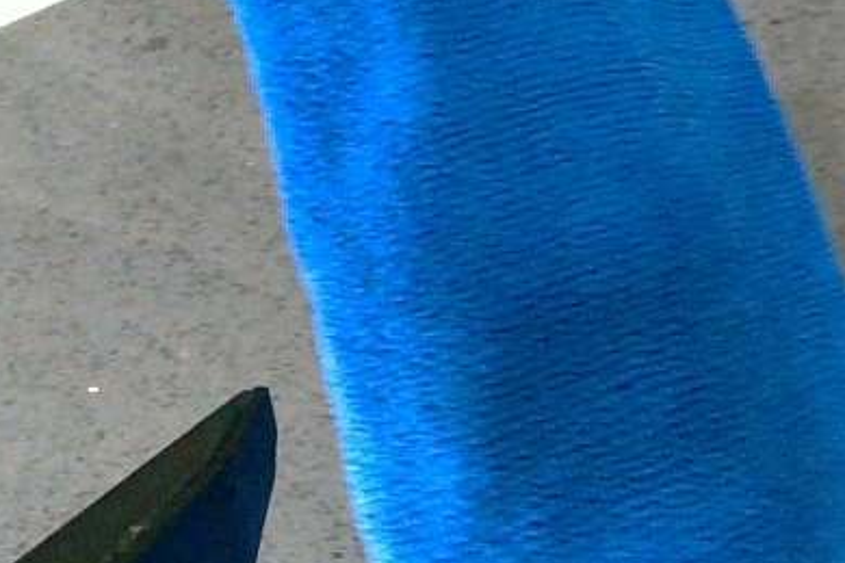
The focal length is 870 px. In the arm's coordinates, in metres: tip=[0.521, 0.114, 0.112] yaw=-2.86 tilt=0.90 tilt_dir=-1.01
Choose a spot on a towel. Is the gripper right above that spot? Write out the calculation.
Towel: at (560, 295)
Spot straight below the gripper: (666, 454)
Offset right in the picture: about -0.016 m
Offset up in the picture: about 0.024 m
Picture right, in the arm's axes = (cos(yaw), sin(yaw)) = (cos(-2.86), sin(-2.86)) = (-0.961, -0.278)
Picture up, in the arm's axes = (-sin(yaw), cos(yaw)) = (0.278, -0.961)
Move = offset right * picture right + offset up * picture up = -0.016 * (-0.961, -0.278) + 0.024 * (0.278, -0.961) = (0.022, -0.019) m
Goal = tip + move = (0.521, 0.114) + (0.022, -0.019) = (0.543, 0.095) m
Distance to move = sqrt(0.022^2 + (-0.019)^2) = 0.029 m
Lined up (within 0.02 m)? 0.029 >= 0.02, so no
